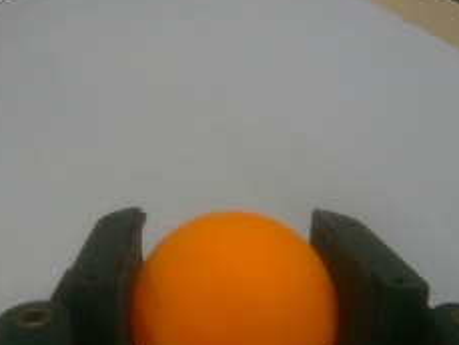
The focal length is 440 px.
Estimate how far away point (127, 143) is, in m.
0.23
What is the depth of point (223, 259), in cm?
7.6
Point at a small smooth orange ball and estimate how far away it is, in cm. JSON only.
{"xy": [235, 305], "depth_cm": 7.2}
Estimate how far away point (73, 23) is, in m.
0.29
